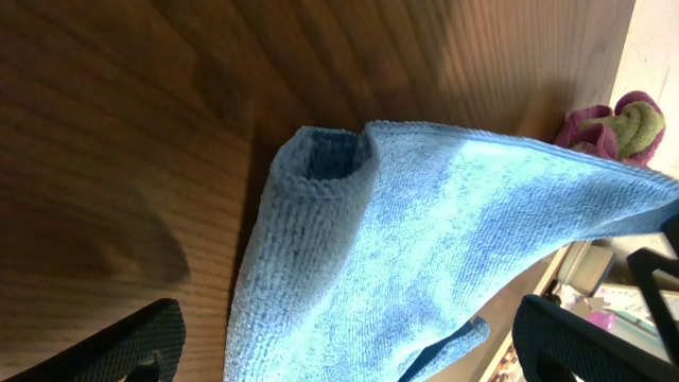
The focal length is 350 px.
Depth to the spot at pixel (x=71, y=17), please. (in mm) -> Estimated at 65 millimetres.
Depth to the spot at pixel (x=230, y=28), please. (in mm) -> Estimated at 86 millimetres.
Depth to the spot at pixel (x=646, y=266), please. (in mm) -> Estimated at 226 millimetres.
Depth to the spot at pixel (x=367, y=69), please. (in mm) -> Estimated at 127 millimetres.
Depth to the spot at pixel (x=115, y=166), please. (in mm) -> Estimated at 81 millimetres.
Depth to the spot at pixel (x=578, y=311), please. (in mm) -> Estimated at 1035 millimetres.
